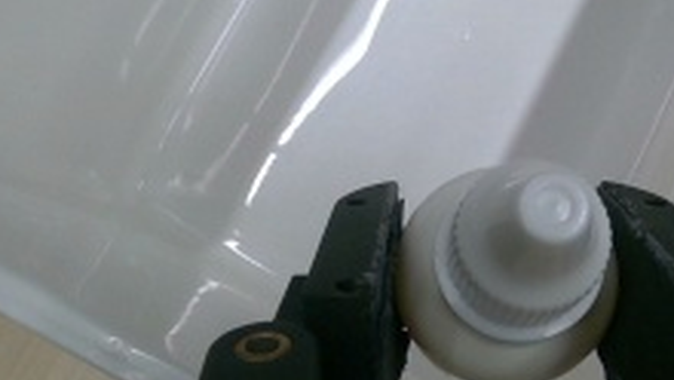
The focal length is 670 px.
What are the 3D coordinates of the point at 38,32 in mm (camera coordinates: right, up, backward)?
(-79, 42, -192)

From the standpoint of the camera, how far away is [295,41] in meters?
0.243

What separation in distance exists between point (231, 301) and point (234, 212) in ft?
0.099

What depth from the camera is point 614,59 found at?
22.4 cm

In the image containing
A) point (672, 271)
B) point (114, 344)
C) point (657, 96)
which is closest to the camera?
point (672, 271)

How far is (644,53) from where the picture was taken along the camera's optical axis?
0.730 feet

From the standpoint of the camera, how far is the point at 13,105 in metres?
0.195

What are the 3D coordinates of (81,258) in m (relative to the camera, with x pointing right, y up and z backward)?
(-0.085, -0.023, -0.240)

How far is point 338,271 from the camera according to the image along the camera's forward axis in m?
0.081

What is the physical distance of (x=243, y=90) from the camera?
0.242 metres

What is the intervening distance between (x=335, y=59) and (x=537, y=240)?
176 mm

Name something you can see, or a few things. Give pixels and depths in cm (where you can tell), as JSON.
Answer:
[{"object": "ribbed screw cap", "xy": [507, 277], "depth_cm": 7.7}, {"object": "white plastic bin", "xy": [99, 22]}]

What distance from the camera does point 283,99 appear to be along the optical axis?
9.45 inches

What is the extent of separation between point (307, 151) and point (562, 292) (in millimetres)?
165

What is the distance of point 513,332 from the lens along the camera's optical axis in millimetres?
83

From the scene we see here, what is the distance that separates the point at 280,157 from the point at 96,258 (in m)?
0.071

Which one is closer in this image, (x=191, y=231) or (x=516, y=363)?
(x=516, y=363)

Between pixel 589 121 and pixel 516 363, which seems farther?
pixel 589 121
